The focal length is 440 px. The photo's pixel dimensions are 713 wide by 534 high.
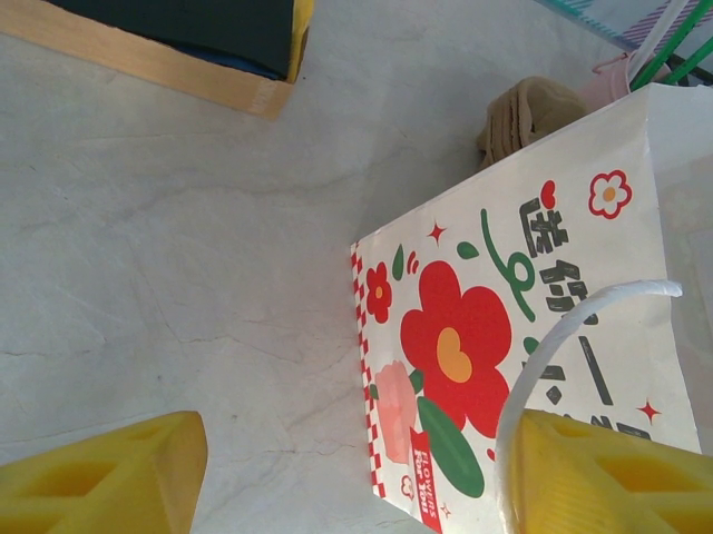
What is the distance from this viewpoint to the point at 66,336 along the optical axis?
0.939 ft

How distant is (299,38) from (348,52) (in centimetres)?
8.6

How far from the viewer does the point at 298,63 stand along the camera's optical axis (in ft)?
1.11

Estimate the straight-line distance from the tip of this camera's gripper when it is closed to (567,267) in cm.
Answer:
13.3

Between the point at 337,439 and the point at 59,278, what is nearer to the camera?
the point at 59,278

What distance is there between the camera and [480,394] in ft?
0.78

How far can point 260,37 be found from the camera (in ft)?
1.08

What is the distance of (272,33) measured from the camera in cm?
33.7

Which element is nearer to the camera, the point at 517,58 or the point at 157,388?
the point at 157,388

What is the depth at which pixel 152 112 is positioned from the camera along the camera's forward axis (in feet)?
1.10

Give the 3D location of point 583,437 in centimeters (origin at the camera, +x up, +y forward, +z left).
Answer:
(-2.9, 7.5, -4.0)

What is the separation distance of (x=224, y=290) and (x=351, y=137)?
18.7 centimetres

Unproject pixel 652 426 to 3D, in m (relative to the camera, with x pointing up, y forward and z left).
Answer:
(-0.055, 0.151, -0.105)

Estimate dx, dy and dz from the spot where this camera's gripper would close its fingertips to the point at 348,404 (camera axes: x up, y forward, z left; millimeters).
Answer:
(-78, 270, 3)

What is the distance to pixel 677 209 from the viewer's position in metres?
0.15

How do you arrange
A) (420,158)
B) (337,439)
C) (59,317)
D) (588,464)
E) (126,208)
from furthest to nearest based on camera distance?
1. (420,158)
2. (337,439)
3. (126,208)
4. (59,317)
5. (588,464)

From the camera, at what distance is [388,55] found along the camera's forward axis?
0.45 metres

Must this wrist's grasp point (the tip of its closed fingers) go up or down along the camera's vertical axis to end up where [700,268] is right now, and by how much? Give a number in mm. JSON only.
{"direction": "up", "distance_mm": 35}

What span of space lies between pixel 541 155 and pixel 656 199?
55 mm

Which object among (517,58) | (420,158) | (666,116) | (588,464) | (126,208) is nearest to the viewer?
(588,464)

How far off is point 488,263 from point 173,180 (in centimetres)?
24.2

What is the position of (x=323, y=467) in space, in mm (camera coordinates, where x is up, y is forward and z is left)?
(-158, 344, 21)

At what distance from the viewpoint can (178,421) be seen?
3.27 inches

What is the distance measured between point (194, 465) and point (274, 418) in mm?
260

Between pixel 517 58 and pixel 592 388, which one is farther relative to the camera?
pixel 517 58

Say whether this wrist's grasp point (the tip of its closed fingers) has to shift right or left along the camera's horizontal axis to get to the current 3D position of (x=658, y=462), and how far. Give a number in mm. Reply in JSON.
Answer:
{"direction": "right", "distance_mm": 48}

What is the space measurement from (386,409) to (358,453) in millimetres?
55
